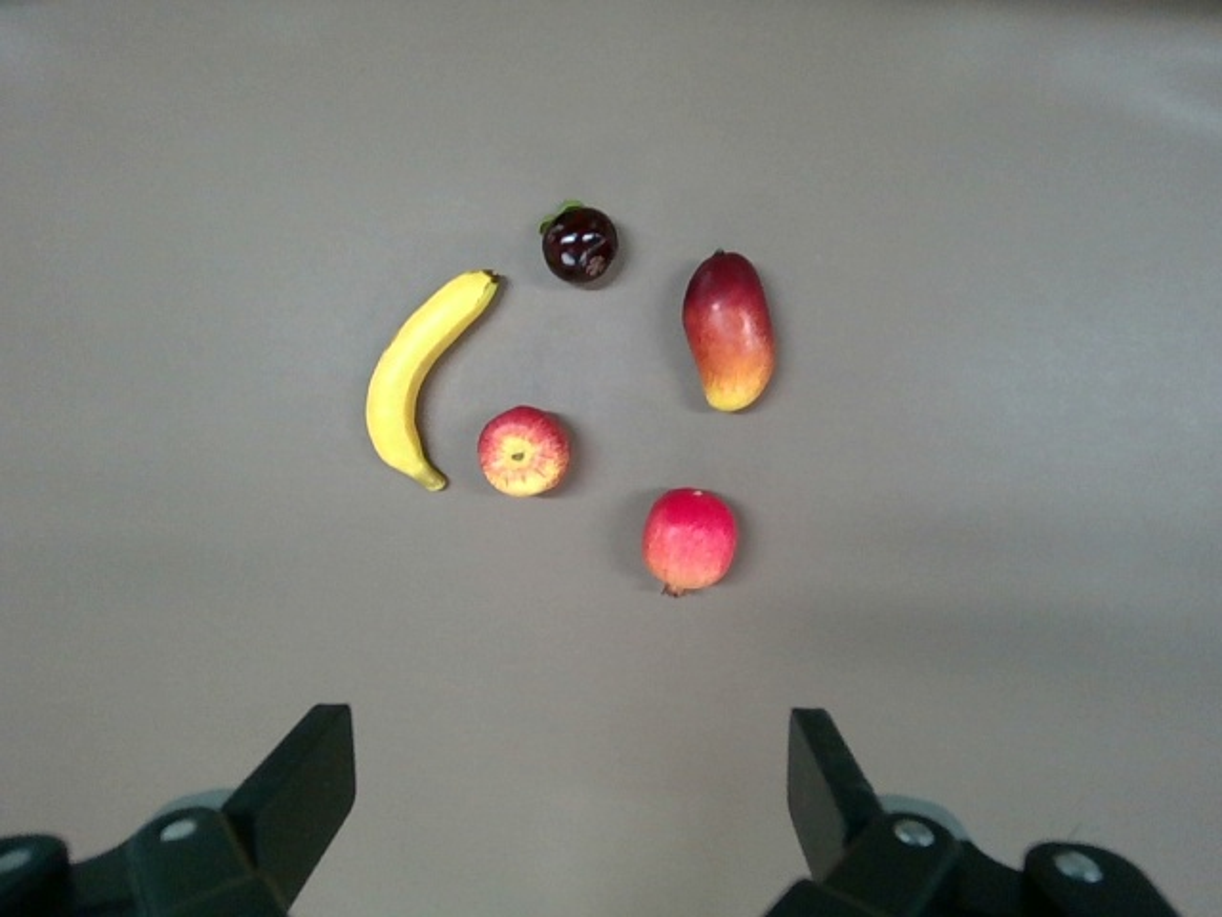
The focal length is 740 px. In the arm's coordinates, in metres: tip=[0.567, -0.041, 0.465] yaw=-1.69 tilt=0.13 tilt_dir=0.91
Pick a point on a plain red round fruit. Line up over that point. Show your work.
Plain red round fruit: at (690, 539)
Where the gripper would land: (666, 536)
Error right in the picture: about 0.018 m
Error up in the picture: about -0.003 m
Picture right, in the arm's axes = (cos(yaw), sin(yaw)) = (cos(-1.69), sin(-1.69)) = (-0.119, -0.993)
Picture up, in the arm's axes = (-sin(yaw), cos(yaw)) = (0.993, -0.119)
Move = error right * picture right + error up * picture up = 0.018 * (-0.119, -0.993) + (-0.003) * (0.993, -0.119) = (-0.005, -0.018) m
New position = tip + move = (0.567, -0.041) + (-0.005, -0.018) = (0.562, -0.059) m
Length of the move = sqrt((-0.005)^2 + (-0.018)^2) = 0.019 m
Lined up before the move (within 0.02 m)? 0.019 < 0.02, so yes
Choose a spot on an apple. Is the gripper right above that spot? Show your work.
Apple: at (526, 451)
Where the gripper would land: (666, 536)
Error right in the picture: about -0.108 m
Error up in the picture: about 0.067 m
Picture right, in the arm's axes = (cos(yaw), sin(yaw)) = (cos(-1.69), sin(-1.69)) = (-0.119, -0.993)
Picture up, in the arm's axes = (-sin(yaw), cos(yaw)) = (0.993, -0.119)
Move = error right * picture right + error up * picture up = -0.108 * (-0.119, -0.993) + 0.067 * (0.993, -0.119) = (0.079, 0.099) m
New position = tip + move = (0.567, -0.041) + (0.079, 0.099) = (0.646, 0.058) m
Length of the move = sqrt(0.079^2 + 0.099^2) = 0.127 m
Lined up (within 0.02 m)? 0.127 >= 0.02, so no
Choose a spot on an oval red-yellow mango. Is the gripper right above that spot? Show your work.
Oval red-yellow mango: at (728, 331)
Where the gripper would land: (666, 536)
Error right in the picture: about 0.050 m
Error up in the picture: about 0.155 m
Picture right, in the arm's axes = (cos(yaw), sin(yaw)) = (cos(-1.69), sin(-1.69)) = (-0.119, -0.993)
Picture up, in the arm's axes = (-sin(yaw), cos(yaw)) = (0.993, -0.119)
Move = error right * picture right + error up * picture up = 0.050 * (-0.119, -0.993) + 0.155 * (0.993, -0.119) = (0.148, -0.068) m
New position = tip + move = (0.567, -0.041) + (0.148, -0.068) = (0.715, -0.109) m
Length of the move = sqrt(0.148^2 + (-0.068)^2) = 0.163 m
Lined up (within 0.02 m)? 0.163 >= 0.02, so no
